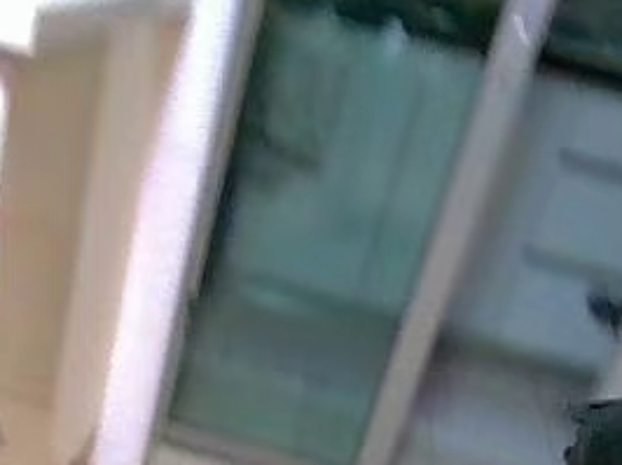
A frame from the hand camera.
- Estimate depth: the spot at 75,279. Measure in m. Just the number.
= 1.05
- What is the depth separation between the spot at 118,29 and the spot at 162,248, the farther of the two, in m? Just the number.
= 0.31
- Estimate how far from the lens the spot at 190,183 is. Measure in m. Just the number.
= 1.27
